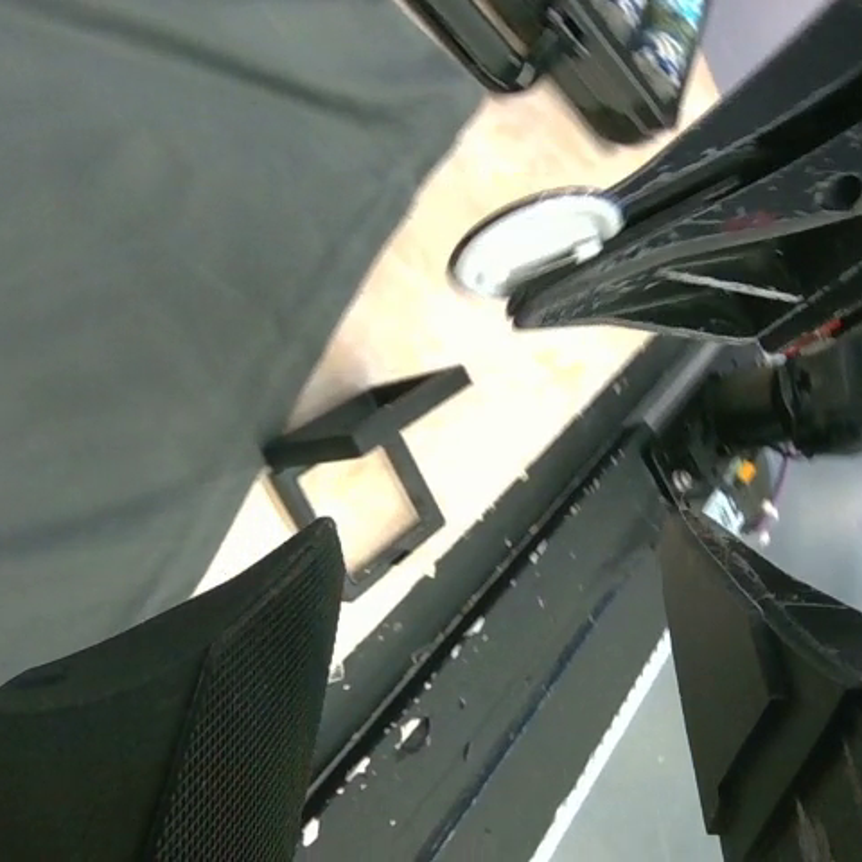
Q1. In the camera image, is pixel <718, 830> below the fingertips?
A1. Yes.

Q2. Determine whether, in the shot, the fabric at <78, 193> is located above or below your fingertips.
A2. The fabric at <78, 193> appears above the fingertips in the shot.

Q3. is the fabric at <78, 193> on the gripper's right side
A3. No.

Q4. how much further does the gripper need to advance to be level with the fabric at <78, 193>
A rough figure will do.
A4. 186 millimetres ahead.

